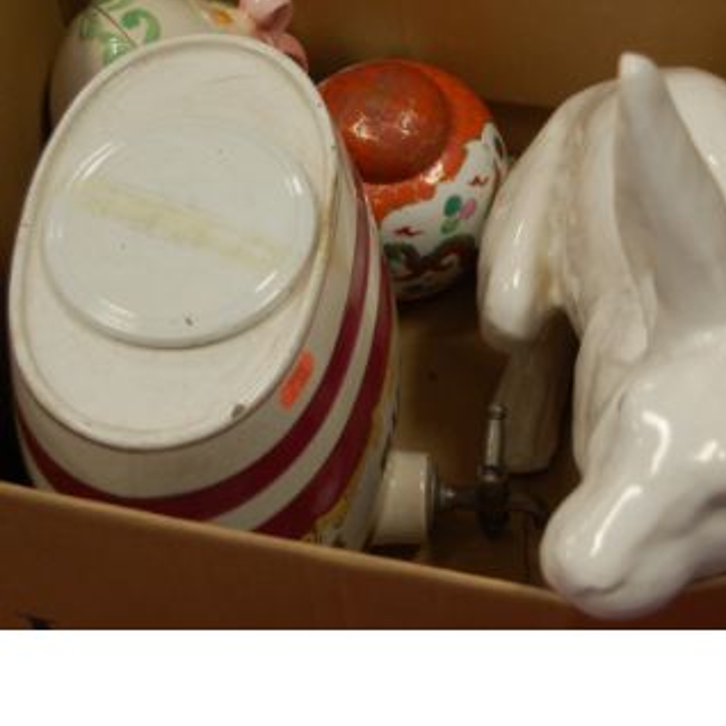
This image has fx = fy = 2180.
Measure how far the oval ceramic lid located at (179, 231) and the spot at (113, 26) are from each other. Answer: 191 millimeters
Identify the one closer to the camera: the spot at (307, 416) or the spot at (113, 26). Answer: the spot at (307, 416)
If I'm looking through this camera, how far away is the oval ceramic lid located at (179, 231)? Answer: 994 millimeters
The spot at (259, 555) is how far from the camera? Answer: 904 millimeters
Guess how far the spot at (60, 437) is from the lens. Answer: 956 millimeters
